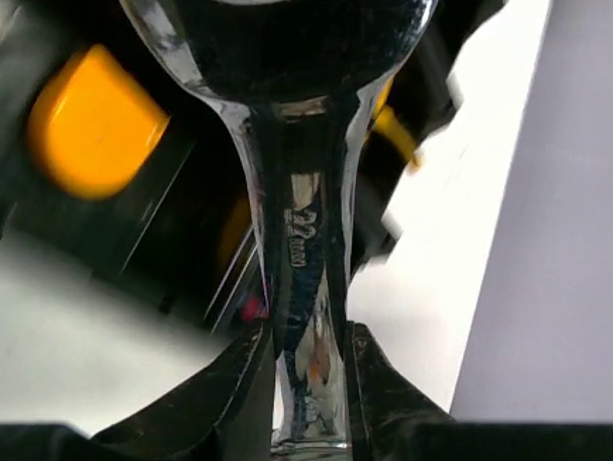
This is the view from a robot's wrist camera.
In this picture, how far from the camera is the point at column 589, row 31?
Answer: Around 79.9 cm
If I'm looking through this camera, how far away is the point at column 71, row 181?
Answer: Around 27.6 cm
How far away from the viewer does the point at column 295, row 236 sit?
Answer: Around 11.5 cm
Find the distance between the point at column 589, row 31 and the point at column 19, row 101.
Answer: Around 79.1 cm
